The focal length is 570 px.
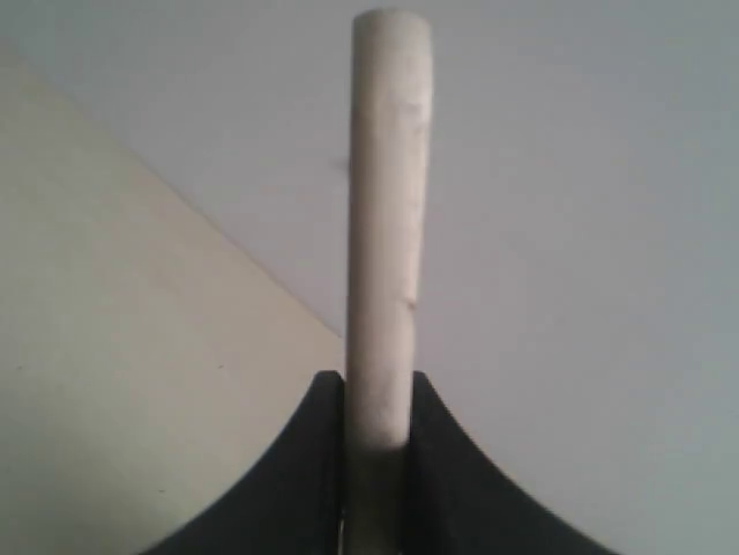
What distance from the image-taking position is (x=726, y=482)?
0.345 metres

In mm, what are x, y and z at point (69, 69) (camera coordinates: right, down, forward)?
(-294, -183, 568)

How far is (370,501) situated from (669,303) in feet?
1.032

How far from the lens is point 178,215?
498 millimetres

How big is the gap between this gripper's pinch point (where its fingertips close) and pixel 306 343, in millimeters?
324

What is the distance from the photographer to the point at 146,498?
267 mm

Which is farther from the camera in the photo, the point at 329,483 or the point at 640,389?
the point at 640,389

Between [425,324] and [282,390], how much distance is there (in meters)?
0.118

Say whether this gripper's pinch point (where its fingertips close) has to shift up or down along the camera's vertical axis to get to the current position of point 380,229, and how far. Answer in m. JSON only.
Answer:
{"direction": "up", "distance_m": 0.035}

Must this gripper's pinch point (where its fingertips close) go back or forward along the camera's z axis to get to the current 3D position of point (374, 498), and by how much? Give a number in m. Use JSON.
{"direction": "back", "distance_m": 0.030}

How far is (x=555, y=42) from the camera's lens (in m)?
0.350

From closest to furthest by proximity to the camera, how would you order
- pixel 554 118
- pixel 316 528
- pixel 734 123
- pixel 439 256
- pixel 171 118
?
pixel 316 528
pixel 734 123
pixel 554 118
pixel 439 256
pixel 171 118

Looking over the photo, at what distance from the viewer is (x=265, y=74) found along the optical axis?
0.460 m

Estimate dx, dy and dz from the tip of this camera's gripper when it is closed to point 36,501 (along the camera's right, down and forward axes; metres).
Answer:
(-0.138, 0.071, 0.120)

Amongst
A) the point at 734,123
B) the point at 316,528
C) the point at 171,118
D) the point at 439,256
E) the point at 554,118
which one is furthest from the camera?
the point at 171,118

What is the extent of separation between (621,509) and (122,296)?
35.6 centimetres

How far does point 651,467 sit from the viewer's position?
1.201 ft

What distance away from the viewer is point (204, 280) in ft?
1.435

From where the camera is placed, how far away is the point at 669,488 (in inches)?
14.28

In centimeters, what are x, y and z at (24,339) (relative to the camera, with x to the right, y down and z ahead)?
(-18.3, 4.5, 30.7)

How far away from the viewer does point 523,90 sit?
366mm

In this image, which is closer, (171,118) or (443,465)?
(443,465)

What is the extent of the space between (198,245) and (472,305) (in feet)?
0.757

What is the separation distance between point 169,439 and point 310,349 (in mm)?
147

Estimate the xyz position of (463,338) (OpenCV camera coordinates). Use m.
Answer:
(0.070, 0.061, 0.416)

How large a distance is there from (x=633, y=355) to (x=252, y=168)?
0.322 m

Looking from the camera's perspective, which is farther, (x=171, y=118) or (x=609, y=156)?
(x=171, y=118)
